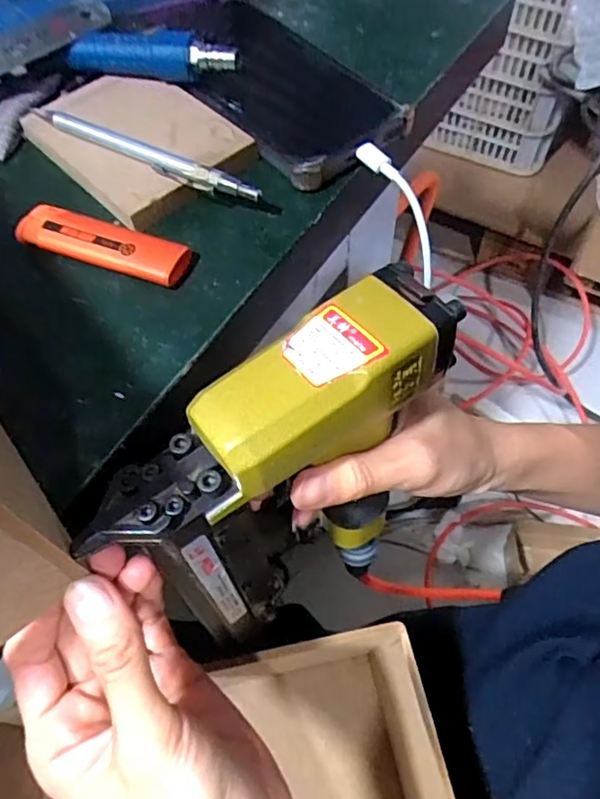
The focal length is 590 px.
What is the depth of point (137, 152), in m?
0.29
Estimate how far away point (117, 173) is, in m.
0.30
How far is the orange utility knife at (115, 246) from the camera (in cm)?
27.7
